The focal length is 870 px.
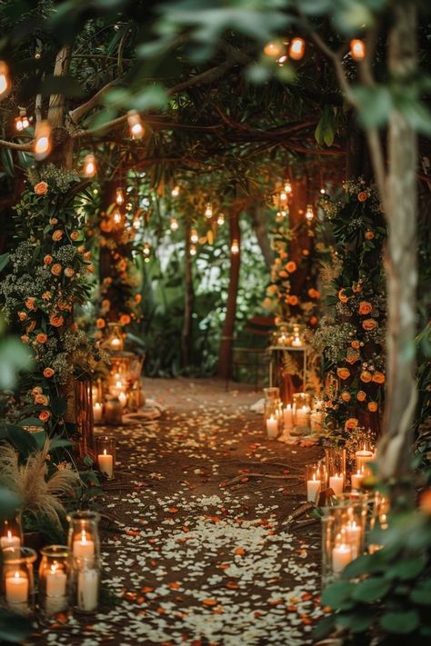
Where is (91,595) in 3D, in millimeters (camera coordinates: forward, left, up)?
(3627, 516, -1134)

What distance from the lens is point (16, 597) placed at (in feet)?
11.5

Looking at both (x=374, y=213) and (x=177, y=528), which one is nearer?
(x=177, y=528)

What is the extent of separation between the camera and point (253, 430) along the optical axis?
7836 mm

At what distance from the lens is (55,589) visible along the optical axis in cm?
358

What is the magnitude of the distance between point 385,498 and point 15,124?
3618 millimetres

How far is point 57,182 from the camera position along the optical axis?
17.5 feet

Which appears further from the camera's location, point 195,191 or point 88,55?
point 195,191

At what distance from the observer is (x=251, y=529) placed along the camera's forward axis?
4910 mm

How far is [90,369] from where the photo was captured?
221 inches

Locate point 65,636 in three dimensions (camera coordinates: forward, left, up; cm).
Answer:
(340, 58, -122)

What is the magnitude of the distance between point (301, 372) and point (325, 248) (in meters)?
2.61

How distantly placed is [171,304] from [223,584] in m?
7.90

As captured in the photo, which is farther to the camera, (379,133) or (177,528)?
(379,133)

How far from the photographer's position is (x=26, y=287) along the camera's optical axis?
538cm

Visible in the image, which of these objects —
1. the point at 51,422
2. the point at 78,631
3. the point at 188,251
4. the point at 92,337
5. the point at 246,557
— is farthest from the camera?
the point at 188,251

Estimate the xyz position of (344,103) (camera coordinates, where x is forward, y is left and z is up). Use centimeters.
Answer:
(546, -80, 138)

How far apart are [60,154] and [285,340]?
346 centimetres

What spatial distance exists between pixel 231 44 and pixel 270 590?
3064 millimetres

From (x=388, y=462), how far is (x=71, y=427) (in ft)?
10.2

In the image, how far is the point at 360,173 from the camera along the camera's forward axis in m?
5.97

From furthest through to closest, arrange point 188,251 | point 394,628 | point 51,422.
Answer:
point 188,251 > point 51,422 > point 394,628

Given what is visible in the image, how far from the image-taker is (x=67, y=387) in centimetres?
552
